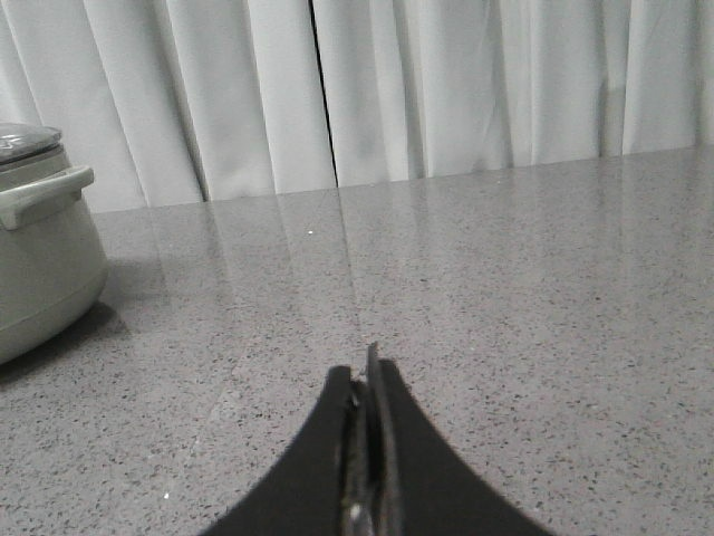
Between point [585, 389] and point [671, 314], the lens is nearest to point [585, 389].
The estimated depth of point [480, 230] from the camera is 0.532 m.
The nearer to the camera, of point [125, 203] and point [630, 84], is point [630, 84].
